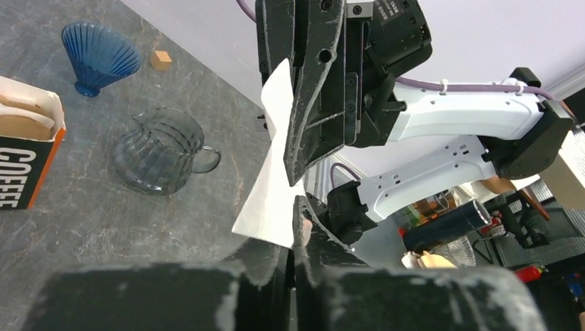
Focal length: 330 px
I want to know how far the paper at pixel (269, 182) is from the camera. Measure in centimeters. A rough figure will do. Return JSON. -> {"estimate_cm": 14}
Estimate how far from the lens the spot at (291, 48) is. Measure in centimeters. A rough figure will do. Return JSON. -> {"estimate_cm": 20}
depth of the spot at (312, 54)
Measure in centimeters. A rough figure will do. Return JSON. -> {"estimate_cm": 20}
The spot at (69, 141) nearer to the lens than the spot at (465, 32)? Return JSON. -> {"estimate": true}
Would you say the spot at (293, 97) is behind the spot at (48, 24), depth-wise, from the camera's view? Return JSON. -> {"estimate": false}
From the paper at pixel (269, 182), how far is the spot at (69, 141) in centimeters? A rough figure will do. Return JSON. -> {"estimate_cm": 40}
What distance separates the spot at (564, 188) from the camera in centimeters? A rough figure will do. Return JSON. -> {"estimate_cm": 86}
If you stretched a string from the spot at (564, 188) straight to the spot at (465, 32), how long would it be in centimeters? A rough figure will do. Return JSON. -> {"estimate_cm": 55}
